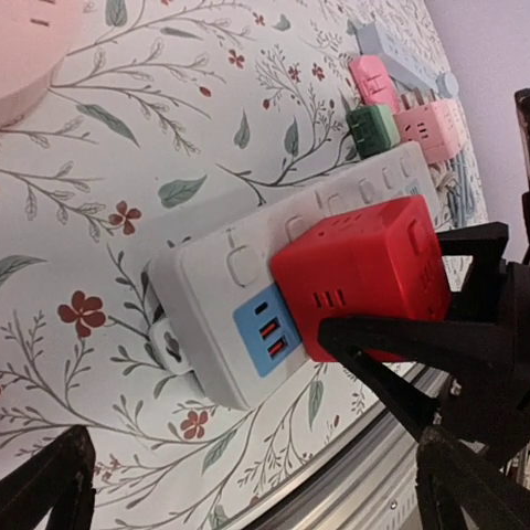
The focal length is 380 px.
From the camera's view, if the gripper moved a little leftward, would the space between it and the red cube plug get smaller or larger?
Larger.

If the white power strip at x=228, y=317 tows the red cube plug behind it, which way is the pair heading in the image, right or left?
Left.

